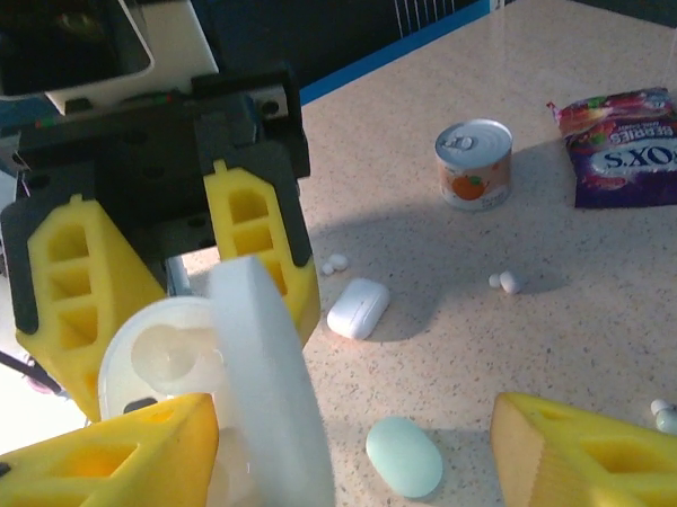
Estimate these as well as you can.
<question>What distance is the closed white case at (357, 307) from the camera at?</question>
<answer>The camera is 394 millimeters from the closed white case at (357, 307).</answer>
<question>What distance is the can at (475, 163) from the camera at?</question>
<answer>The camera is 415 millimeters from the can at (475, 163).</answer>
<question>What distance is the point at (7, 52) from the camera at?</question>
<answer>The camera is 100 millimeters from the point at (7, 52).</answer>
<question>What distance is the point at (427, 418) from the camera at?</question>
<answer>The camera is 335 millimeters from the point at (427, 418).</answer>
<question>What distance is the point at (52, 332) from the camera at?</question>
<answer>The camera is 114 millimeters from the point at (52, 332).</answer>
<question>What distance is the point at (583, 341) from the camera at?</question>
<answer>The camera is 339 millimeters from the point at (583, 341).</answer>
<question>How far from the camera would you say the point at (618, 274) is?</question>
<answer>About 368 millimeters from the camera.</answer>
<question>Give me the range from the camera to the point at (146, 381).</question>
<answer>The point at (146, 381) sits about 106 millimeters away.</answer>
